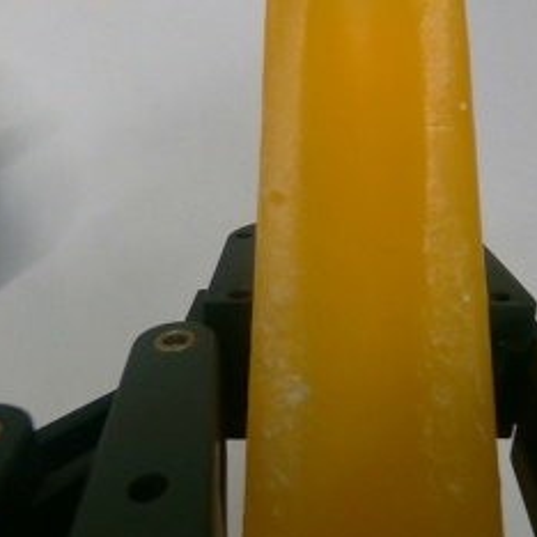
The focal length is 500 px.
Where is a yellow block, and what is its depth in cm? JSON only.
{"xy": [372, 476], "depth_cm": 6.6}
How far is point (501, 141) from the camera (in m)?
0.243
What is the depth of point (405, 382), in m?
0.069
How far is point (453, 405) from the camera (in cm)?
6.9
